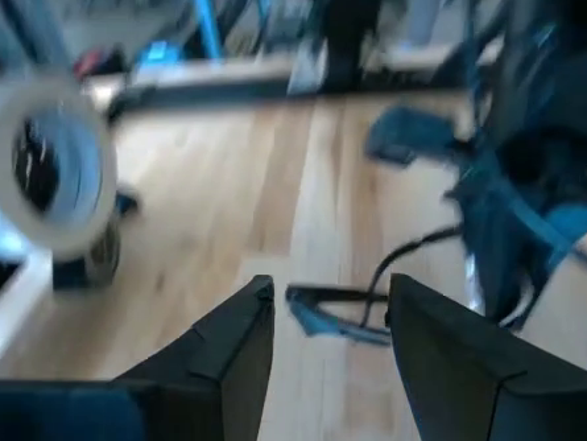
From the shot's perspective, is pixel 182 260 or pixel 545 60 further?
pixel 182 260

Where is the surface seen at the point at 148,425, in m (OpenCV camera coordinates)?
(-0.012, 0.017, 0.036)

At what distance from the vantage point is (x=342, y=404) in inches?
11.11

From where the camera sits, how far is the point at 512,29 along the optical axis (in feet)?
0.756

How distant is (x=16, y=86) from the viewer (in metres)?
0.245

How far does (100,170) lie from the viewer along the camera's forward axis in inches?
12.55

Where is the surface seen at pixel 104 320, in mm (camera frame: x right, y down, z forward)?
(-161, 85, 364)

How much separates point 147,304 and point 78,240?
0.105 meters

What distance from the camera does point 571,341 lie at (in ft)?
0.968

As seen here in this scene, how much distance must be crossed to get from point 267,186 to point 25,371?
28.3cm

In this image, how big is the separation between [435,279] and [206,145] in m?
0.359

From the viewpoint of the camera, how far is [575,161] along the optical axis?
0.209 metres

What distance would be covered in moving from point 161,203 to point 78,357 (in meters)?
0.197

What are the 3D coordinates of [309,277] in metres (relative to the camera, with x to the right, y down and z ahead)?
(0.014, 0.050, 0.372)

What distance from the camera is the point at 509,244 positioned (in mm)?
217

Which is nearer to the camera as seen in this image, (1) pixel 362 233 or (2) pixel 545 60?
(2) pixel 545 60

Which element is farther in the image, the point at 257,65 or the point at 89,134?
the point at 257,65

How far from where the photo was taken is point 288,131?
0.580 m

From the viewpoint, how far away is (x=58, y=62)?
0.367m

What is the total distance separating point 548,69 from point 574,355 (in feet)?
0.642

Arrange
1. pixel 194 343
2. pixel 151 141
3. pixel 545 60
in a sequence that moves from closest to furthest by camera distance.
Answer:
pixel 194 343 < pixel 545 60 < pixel 151 141

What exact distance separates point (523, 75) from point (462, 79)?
1.403 feet

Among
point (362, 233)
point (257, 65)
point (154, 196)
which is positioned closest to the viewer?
point (362, 233)
